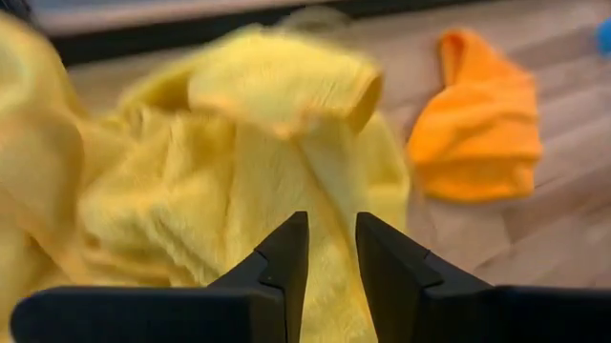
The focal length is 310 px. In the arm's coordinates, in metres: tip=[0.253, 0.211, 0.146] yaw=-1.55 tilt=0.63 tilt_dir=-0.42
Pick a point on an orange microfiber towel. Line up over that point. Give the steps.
Orange microfiber towel: pixel (474, 149)
Spot straight below the gripper: (264, 236)
Error right in the picture ≈ 0.197 m
Error up in the picture ≈ 0.083 m
Picture right, in the arm's axes = (cos(yaw), sin(yaw)) = (cos(-1.55), sin(-1.55)) = (0.021, -1.000)
Picture up, in the arm's axes = (-sin(yaw), cos(yaw)) = (1.000, 0.021)
Move = error right × picture right + error up × picture up = 0.197 × (0.021, -1.000) + 0.083 × (1.000, 0.021) = (0.087, -0.195) m
Target = tip + move = (0.253, 0.211) + (0.087, -0.195) = (0.340, 0.016) m
Length of the move = √(0.087² + (-0.195)²) = 0.214 m
Lined up to begin with (within 0.02 m)? 0.214 ≥ 0.02, so no
